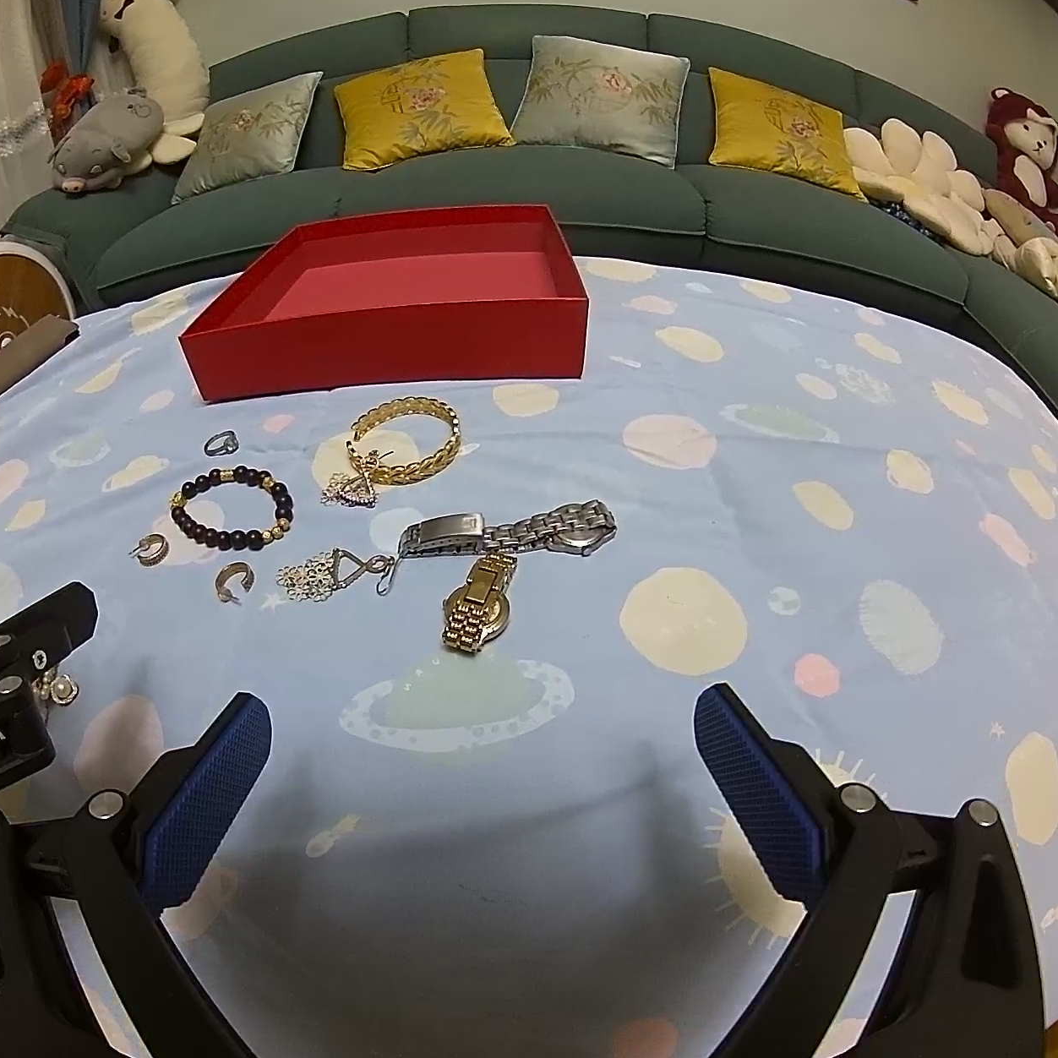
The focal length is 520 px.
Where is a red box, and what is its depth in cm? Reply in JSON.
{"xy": [367, 270], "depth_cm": 42.2}
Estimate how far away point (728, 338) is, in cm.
31.5
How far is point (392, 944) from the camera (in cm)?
11.0
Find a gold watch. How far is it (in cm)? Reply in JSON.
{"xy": [475, 610], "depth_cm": 17.4}
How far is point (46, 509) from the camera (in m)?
0.242
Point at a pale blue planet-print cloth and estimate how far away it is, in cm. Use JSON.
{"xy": [488, 869], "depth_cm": 12.5}
